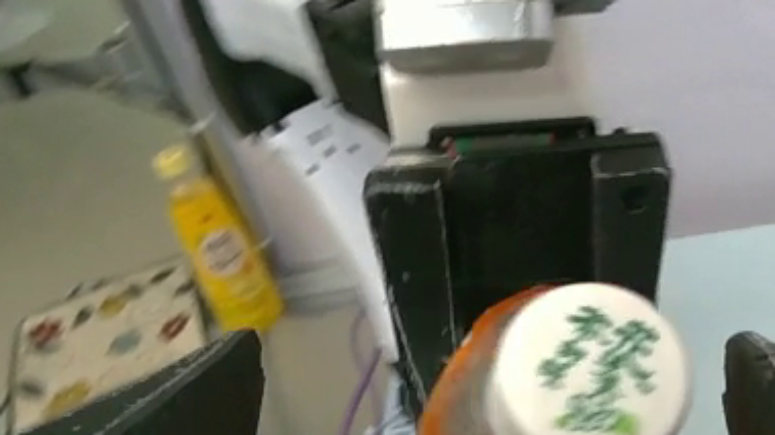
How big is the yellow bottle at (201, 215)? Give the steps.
Physical size ≈ 21.5 cm
Opposite edges: (168, 148), (258, 329)
Size in the image = √((258 − 168)² + (329 − 148)²) = 202 px
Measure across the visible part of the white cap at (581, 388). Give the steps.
Physical size ≈ 3.0 cm
Opposite edges: (489, 388), (690, 388)
Size in the image = 690 − 489 = 201 px
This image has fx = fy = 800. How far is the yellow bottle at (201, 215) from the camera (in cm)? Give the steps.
Depth = focal length × physical size ÷ size in the image = 800 × 21.5 ÷ 202 = 85.1 cm
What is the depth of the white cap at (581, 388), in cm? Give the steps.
Depth = focal length × physical size ÷ size in the image = 800 × 3.0 ÷ 201 = 11.9 cm
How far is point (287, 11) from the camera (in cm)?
41.0
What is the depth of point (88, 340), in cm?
90.8
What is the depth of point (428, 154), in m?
0.232
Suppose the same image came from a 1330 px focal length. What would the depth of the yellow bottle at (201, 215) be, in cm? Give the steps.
Depth = focal length × physical size ÷ size in the image = 1330 × 21.5 ÷ 202 = 141.6 cm
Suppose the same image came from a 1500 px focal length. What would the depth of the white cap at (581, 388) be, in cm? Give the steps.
Depth = focal length × physical size ÷ size in the image = 1500 × 3.0 ÷ 201 = 22.4 cm
